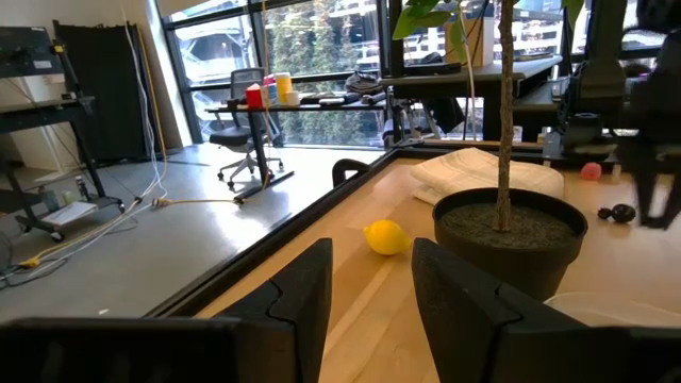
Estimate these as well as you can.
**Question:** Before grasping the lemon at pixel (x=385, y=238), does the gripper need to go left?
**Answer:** no

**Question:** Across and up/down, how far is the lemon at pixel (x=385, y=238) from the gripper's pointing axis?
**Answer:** It's 4.0 cm to the right and 13.8 cm down.

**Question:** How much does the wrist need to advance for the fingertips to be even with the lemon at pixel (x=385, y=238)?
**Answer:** 28.1 cm from the fingertips.

